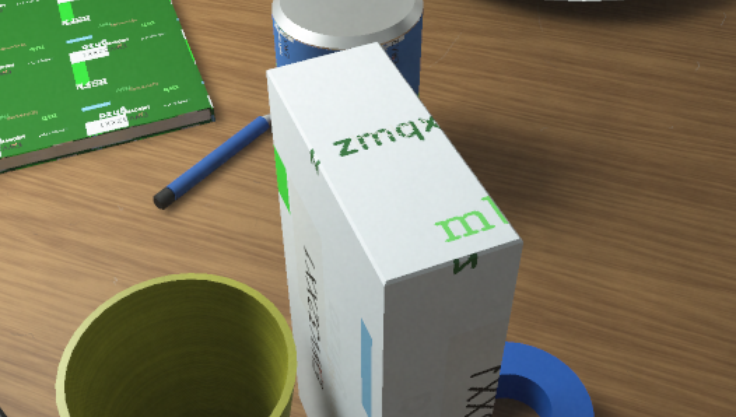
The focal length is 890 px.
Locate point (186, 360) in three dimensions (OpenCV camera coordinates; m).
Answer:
(-0.074, 0.062, 0.362)

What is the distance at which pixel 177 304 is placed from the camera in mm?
343

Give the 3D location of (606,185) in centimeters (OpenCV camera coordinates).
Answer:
(13.0, -1.3, 49.8)

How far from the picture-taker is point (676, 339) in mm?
428

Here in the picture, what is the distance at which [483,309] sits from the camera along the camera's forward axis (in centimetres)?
23.7

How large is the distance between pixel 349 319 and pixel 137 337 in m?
0.120

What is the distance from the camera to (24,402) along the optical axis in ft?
1.315

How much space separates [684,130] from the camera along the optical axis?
52.9cm

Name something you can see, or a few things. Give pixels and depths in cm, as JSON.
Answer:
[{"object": "book", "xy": [77, 62], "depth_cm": 56.0}, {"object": "cup", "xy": [184, 399], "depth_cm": 37.5}]

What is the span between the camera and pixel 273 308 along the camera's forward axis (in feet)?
1.070

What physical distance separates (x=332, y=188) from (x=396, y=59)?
20.1cm

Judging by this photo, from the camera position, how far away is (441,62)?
57.6 cm

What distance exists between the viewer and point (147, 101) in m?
0.532
